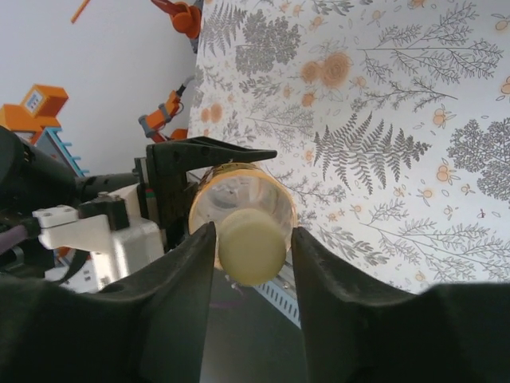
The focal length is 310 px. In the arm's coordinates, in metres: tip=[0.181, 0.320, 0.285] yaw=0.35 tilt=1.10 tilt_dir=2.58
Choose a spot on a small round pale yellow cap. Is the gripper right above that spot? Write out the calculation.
Small round pale yellow cap: pixel (252, 251)
Where the gripper would land: (454, 195)
Offset right in the image ≈ 0.010 m, after correcting for the viewing angle (in raw pixels, the point is left of the landing spot)
Offset up in the image ≈ -0.007 m
Image right, in the arm's axes = (cos(yaw), sin(yaw)) = (cos(0.35), sin(0.35)) = (0.939, 0.343)
Image up, in the arm's axes = (-sin(yaw), cos(yaw)) = (-0.343, 0.939)
Move = offset right × image right + offset up × image up = 0.010 × (0.939, 0.343) + (-0.007) × (-0.343, 0.939) = (0.012, -0.003) m
Target = tip + move = (0.181, 0.320) + (0.012, -0.003) = (0.193, 0.317) m
Distance to move = √(0.012² + (-0.003)²) = 0.012 m
Lined up (within 0.02 m)? 0.012 < 0.02, so yes
